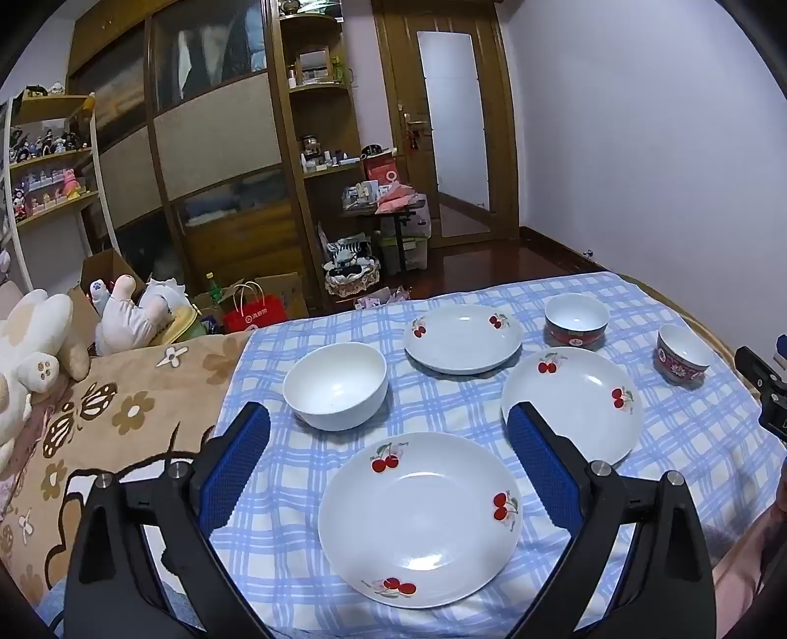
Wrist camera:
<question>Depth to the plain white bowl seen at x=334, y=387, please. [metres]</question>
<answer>0.417</answer>
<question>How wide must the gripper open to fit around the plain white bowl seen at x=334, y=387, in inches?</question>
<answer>5.2</answer>
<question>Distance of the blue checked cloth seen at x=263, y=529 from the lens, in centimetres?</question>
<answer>24.3</answer>
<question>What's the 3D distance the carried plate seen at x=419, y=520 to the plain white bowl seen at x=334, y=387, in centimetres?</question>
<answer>22.4</answer>
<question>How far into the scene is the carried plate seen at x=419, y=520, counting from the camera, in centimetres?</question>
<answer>24.5</answer>
